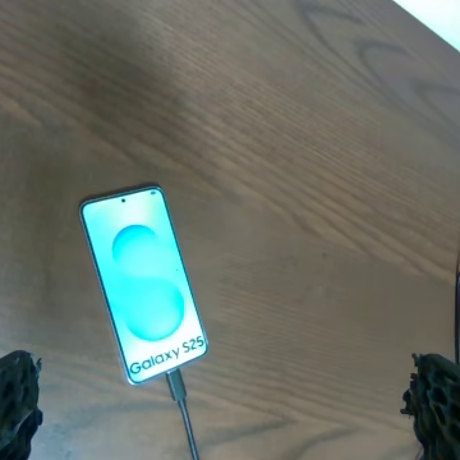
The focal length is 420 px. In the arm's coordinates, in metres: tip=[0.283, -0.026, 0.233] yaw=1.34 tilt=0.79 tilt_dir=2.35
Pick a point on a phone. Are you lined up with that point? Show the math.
Phone: at (145, 284)
Spot straight below the gripper: (63, 330)
Offset right in the image ≈ 0.057 m
Offset up in the image ≈ 0.035 m
Image right, in the arm's axes = (cos(yaw), sin(yaw)) = (cos(1.34), sin(1.34)) = (0.229, 0.973)
Image up, in the arm's axes = (-sin(yaw), cos(yaw)) = (-0.973, 0.229)
Move = offset right * image right + offset up * image up = 0.057 * (0.229, 0.973) + 0.035 * (-0.973, 0.229) = (-0.021, 0.063) m
Goal = tip + move = (0.283, -0.026) + (-0.021, 0.063) = (0.262, 0.037) m
Distance to move = sqrt((-0.021)^2 + 0.063^2) = 0.066 m
Lined up (within 0.02 m)? 0.066 >= 0.02, so no
